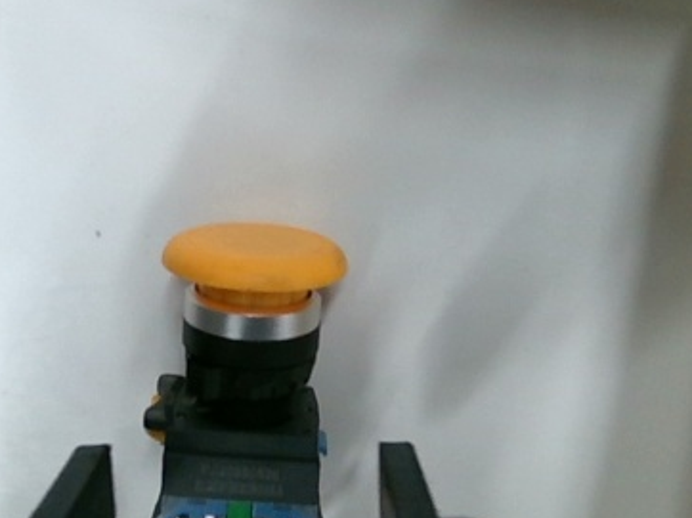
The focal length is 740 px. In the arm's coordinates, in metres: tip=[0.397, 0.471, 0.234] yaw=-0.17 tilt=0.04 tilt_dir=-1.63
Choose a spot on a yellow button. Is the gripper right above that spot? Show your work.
Yellow button: at (247, 406)
Going straight down, the gripper lands at: (244, 476)
Gap right in the image ≈ 0.002 m
Gap up in the image ≈ 0.018 m
Image right, in the arm's axes = (cos(yaw), sin(yaw)) = (cos(-0.17), sin(-0.17)) = (0.986, -0.169)
Image up, in the arm's axes = (-sin(yaw), cos(yaw)) = (0.169, 0.986)
Move = gap right × image right + gap up × image up = 0.002 × (0.986, -0.169) + 0.018 × (0.169, 0.986) = (0.005, 0.017) m
Goal = tip + move = (0.397, 0.471) + (0.005, 0.017) = (0.402, 0.488) m
Length of the move = √(0.005² + 0.017²) = 0.018 m
Lined up (within 0.02 m)? 0.018 < 0.02, so yes
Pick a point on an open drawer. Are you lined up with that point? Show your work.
Open drawer: at (480, 90)
Going straight down, the gripper lands at: (244, 476)
Gap right in the image ≈ 0.057 m
Gap up in the image ≈ 0.084 m
Image right, in the arm's axes = (cos(yaw), sin(yaw)) = (cos(-0.17), sin(-0.17)) = (0.986, -0.169)
Image up, in the arm's axes = (-sin(yaw), cos(yaw)) = (0.169, 0.986)
Move = gap right × image right + gap up × image up = 0.057 × (0.986, -0.169) + 0.084 × (0.169, 0.986) = (0.070, 0.073) m
Goal = tip + move = (0.397, 0.471) + (0.070, 0.073) = (0.467, 0.544) m
Length of the move = √(0.070² + 0.073²) = 0.101 m
Lined up (within 0.02 m)? 0.101 ≥ 0.02, so no
